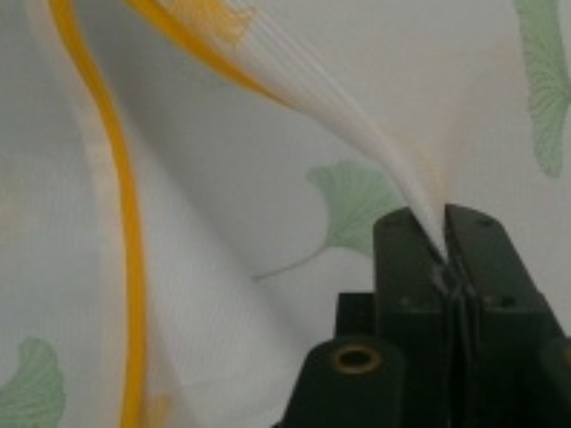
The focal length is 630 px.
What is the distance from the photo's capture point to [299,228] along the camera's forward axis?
9.10 inches

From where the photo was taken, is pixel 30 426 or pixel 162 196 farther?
pixel 162 196

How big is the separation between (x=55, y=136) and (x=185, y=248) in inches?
3.07

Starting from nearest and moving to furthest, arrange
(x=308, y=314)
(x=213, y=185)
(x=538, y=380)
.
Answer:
(x=538, y=380)
(x=308, y=314)
(x=213, y=185)

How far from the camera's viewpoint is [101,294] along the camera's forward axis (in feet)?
0.775

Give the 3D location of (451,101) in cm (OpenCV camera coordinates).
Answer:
(6.6, -4.4, 24.0)

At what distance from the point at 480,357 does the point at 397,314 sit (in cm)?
1.2

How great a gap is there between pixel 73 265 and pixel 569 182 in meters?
0.186

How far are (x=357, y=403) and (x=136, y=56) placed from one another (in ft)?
0.784

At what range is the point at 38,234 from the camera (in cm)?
25.3

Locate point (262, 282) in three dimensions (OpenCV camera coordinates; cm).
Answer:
(-0.7, 2.4, 22.5)

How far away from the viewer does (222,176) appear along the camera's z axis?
0.812 feet

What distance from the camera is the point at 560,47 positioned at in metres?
0.241

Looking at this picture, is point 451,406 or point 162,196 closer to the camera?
point 451,406

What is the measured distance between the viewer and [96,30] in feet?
0.906

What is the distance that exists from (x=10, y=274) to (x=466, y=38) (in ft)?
0.653

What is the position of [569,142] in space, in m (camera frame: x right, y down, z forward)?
(0.107, -0.027, 0.223)

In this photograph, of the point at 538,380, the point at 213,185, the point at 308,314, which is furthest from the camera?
the point at 213,185

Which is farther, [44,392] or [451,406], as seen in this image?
[44,392]

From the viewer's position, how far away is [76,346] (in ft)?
0.749

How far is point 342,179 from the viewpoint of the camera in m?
0.236

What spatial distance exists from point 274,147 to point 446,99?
7.0cm

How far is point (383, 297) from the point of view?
0.278 feet
